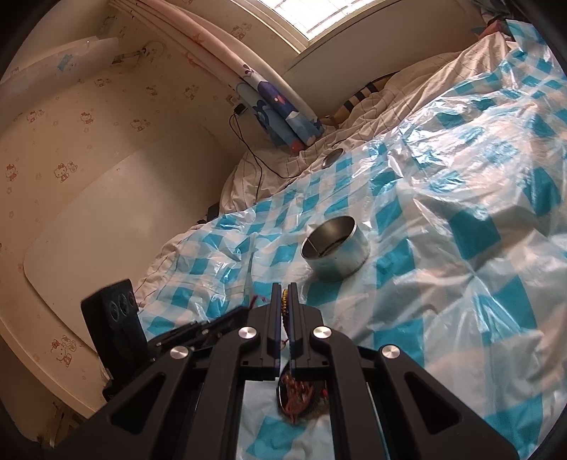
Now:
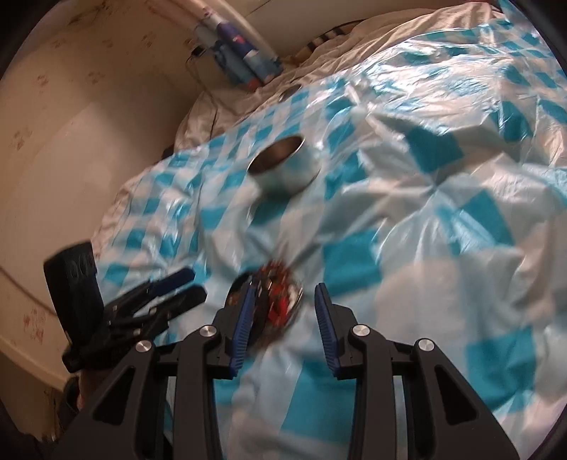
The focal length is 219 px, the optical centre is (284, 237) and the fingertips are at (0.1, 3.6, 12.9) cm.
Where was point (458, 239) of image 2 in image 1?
[490, 326]
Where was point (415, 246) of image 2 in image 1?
[455, 335]
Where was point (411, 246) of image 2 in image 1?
[451, 335]
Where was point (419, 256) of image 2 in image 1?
[457, 344]
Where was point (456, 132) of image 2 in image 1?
[495, 215]
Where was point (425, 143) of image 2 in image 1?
[467, 228]
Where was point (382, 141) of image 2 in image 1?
[429, 227]
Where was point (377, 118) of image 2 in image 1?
[424, 200]
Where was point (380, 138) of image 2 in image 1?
[427, 224]
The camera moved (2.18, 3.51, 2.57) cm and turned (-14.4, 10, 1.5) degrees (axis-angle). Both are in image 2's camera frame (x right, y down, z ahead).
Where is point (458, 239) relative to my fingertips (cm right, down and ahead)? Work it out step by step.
Same point in image 1: (490, 326)
Lens distortion: too large to triangulate
Estimated depth ≈ 11.6 cm
Right of the camera ≈ 12.1 cm
Down from the camera ≈ 0.1 cm
From the fingertips = (right, down, depth) - fingertips = (12.1, 0.1, 11.6) - (0.1, 3.6, 12.9) = (12.0, -3.5, -1.3) cm
Would the fingertips close on that exact spot? no
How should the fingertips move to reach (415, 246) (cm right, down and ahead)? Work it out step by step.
Same point in image 1: (455, 335)
Lens distortion: too large to triangulate
Estimated depth ≈ 13.6 cm
Right of the camera ≈ 9.4 cm
Down from the camera ≈ 0.7 cm
From the fingertips = (right, down, depth) - fingertips = (9.4, 0.7, 13.6) - (0.1, 3.6, 12.9) = (9.3, -2.9, 0.7) cm
Would the fingertips close on that exact spot? no
